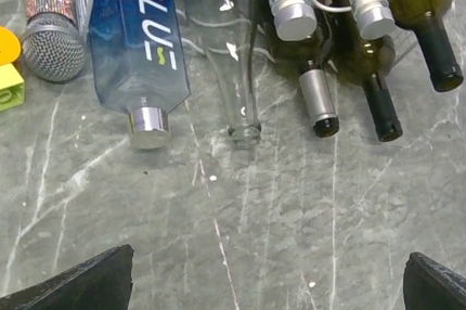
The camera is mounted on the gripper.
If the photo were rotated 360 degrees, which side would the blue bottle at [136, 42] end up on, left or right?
left
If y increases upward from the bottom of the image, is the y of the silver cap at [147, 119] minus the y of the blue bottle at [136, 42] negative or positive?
negative
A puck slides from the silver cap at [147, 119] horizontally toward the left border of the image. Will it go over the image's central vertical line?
no
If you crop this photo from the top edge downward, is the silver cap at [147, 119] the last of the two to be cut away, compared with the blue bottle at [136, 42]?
yes
